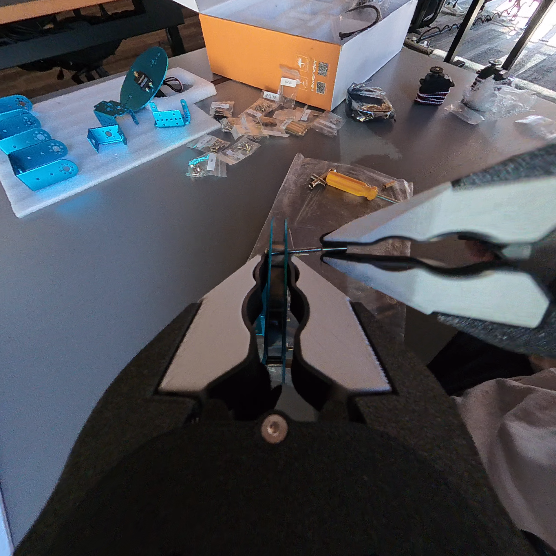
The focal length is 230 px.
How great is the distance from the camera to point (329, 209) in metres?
0.304

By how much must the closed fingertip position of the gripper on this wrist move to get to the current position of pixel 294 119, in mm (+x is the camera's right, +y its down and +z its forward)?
(28, -254, 242)

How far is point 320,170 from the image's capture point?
340 millimetres

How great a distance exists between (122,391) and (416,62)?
75.1cm

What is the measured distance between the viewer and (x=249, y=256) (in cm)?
27.1

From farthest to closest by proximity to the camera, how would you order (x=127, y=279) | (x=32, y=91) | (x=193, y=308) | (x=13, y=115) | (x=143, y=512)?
(x=32, y=91), (x=13, y=115), (x=127, y=279), (x=193, y=308), (x=143, y=512)

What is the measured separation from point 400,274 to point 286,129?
364 millimetres

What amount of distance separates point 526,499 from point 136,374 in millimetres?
262

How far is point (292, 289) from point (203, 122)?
41.4 centimetres

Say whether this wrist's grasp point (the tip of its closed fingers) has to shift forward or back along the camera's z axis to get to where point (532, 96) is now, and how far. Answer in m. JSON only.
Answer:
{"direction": "forward", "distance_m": 0.223}

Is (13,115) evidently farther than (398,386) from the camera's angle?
Yes

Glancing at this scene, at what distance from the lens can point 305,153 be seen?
358 mm

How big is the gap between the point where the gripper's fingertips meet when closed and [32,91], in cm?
302.9

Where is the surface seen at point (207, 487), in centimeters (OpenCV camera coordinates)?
(-1.3, 3.9, 4.3)

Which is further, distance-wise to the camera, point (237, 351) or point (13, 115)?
point (13, 115)

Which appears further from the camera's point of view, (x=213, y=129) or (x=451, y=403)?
(x=213, y=129)

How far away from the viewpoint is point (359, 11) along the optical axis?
1.430 feet

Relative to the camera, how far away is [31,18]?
0.784m

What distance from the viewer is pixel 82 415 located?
0.642 feet

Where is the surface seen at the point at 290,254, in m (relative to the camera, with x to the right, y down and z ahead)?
(0.007, -0.013, 0.134)

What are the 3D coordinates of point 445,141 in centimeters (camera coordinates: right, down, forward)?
(26.7, -21.7, 37.1)

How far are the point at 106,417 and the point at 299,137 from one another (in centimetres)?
42.2

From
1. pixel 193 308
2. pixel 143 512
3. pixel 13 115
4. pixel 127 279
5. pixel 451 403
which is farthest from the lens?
pixel 13 115

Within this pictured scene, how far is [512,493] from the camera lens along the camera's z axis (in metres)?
0.166

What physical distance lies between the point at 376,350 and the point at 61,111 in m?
0.622

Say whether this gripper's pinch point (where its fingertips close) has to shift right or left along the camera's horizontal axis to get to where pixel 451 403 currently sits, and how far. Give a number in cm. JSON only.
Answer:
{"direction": "right", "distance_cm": 4.5}

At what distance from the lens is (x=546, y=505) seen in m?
0.152
